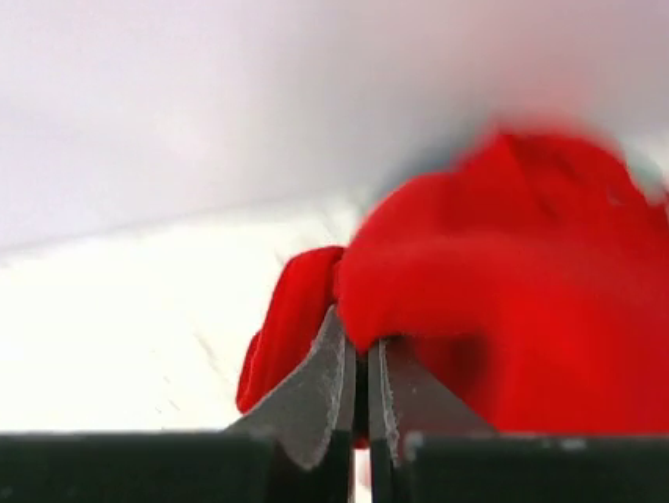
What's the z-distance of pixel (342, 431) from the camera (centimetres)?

7.8 cm.

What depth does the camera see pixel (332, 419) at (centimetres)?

Depth: 8.3 cm.

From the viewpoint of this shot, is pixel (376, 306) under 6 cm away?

no

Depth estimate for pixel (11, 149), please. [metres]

Around 0.581 m.

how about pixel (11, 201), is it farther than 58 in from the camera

no

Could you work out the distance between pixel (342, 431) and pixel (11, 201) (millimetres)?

670 mm or so.

